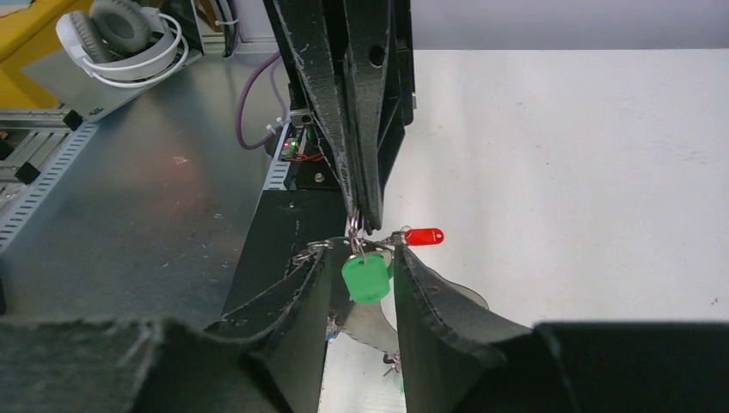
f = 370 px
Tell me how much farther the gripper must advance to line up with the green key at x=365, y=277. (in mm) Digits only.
8
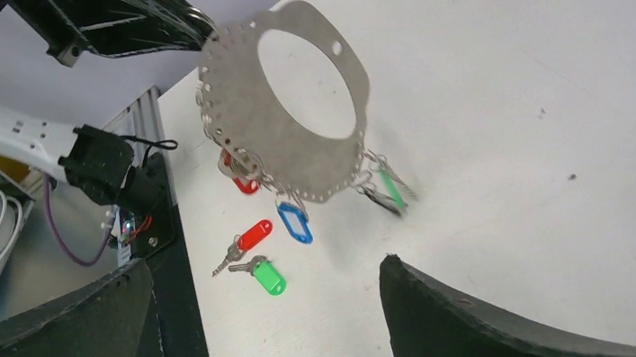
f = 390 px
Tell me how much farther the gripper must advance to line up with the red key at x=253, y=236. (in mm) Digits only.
199
